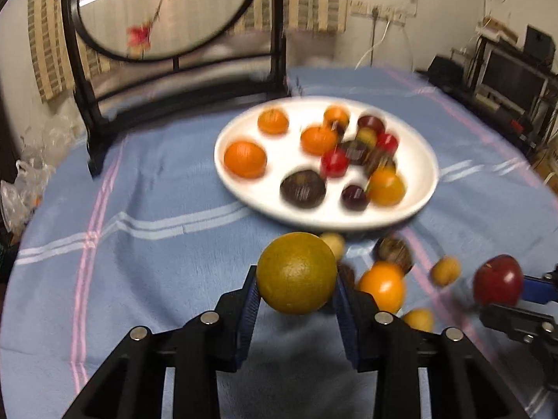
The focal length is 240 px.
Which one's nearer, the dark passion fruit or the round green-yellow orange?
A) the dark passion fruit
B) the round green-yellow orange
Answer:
B
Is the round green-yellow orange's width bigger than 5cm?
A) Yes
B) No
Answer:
B
